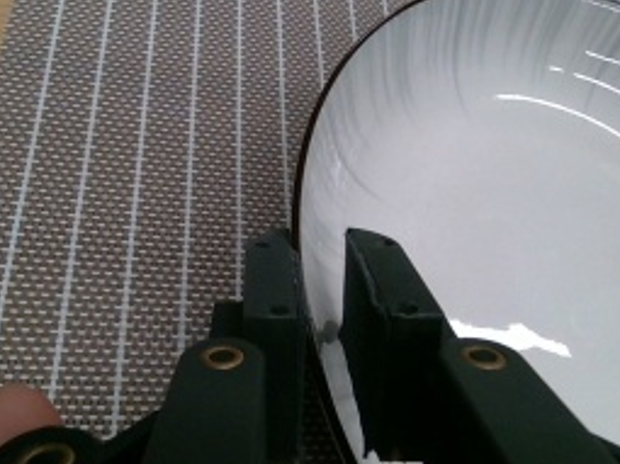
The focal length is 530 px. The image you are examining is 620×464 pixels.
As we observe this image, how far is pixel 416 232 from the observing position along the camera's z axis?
5.31 inches

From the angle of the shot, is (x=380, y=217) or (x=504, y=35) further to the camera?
(x=504, y=35)

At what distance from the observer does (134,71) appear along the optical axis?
0.141 m

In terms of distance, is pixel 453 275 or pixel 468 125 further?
pixel 468 125

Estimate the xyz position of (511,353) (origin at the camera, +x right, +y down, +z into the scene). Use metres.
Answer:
(0.027, 0.016, 0.072)

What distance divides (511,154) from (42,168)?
0.133 m

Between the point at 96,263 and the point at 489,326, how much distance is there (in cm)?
9.3

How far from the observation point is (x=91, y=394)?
103mm

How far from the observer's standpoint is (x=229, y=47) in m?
0.155

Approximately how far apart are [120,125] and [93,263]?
0.126ft

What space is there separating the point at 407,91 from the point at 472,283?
0.172ft

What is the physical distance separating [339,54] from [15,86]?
94 mm

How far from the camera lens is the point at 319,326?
0.092 metres

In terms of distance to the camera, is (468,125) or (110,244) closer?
(110,244)

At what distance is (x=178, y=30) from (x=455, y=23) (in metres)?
0.078

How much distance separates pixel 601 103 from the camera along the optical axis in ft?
0.585

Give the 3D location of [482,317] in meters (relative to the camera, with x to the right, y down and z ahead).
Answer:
(0.041, 0.020, 0.129)

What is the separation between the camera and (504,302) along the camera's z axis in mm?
134

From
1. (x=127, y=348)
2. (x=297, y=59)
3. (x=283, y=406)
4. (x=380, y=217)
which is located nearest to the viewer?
(x=283, y=406)

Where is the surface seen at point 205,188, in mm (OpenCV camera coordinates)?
(-27, -11, 132)

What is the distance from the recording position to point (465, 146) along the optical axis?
0.159 meters

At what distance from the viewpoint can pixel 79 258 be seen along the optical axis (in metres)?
0.115

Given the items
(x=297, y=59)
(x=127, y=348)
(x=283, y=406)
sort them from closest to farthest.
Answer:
1. (x=283, y=406)
2. (x=127, y=348)
3. (x=297, y=59)
